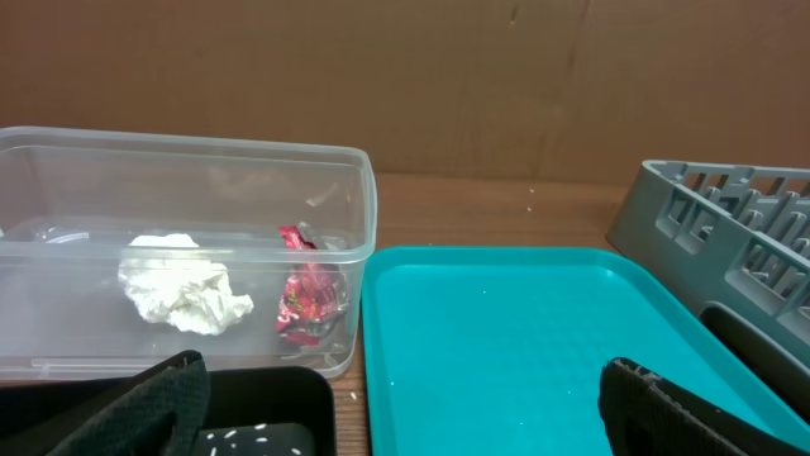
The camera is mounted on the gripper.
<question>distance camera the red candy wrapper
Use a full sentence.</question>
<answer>The red candy wrapper lies at roughly 26.8 cm from the camera.</answer>
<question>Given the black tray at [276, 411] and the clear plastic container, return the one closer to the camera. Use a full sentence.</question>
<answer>Between the black tray at [276, 411] and the clear plastic container, the lens is nearest to the black tray.</answer>
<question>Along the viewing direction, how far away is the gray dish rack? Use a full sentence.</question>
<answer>The estimated depth of the gray dish rack from the camera is 36.9 cm.</answer>
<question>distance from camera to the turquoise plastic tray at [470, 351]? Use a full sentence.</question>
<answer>The turquoise plastic tray at [470, 351] has a depth from the camera of 32.8 cm.</answer>
